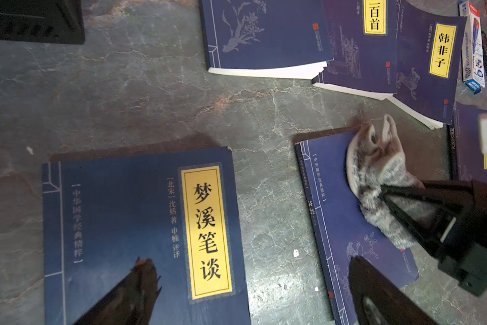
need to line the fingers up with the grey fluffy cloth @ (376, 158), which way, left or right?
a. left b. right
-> b.
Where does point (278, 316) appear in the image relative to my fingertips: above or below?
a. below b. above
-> a.
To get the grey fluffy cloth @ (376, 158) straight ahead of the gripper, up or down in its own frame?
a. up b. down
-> b.
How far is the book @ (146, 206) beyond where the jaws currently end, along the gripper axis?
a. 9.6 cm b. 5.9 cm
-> b.
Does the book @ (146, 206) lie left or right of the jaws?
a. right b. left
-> b.
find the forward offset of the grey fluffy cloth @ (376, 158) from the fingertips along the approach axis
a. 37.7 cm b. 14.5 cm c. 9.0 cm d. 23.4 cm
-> b.
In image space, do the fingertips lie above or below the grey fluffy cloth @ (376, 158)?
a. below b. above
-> a.
